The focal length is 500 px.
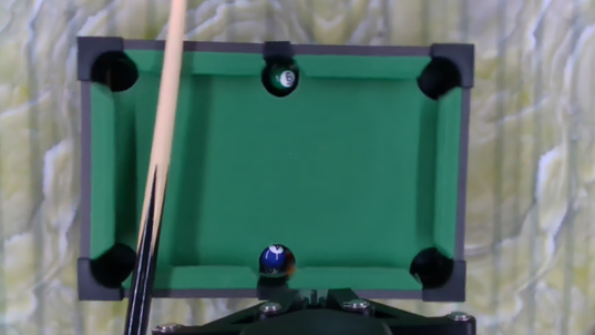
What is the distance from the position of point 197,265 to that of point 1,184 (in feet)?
0.749

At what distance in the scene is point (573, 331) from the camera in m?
0.535

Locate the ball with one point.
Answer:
[277, 260]

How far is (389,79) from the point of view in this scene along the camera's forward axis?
0.461 m

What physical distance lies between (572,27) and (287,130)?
0.322m

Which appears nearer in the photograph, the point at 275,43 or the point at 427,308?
the point at 275,43

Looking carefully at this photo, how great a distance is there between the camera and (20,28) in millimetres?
514

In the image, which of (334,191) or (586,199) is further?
(586,199)

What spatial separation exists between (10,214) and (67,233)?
0.060 meters

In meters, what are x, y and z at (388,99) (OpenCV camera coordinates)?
(0.085, -0.064, 0.464)

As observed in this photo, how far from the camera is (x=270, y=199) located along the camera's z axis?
0.470 metres

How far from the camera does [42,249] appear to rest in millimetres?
528

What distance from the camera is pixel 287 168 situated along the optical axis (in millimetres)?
468

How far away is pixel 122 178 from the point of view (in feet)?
1.519

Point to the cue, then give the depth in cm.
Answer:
(158,164), 43.5 cm

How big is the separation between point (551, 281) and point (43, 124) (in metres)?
0.556

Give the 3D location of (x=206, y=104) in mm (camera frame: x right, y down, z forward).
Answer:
(-83, -57, 464)

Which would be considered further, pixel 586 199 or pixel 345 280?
pixel 586 199

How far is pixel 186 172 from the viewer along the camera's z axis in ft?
1.535
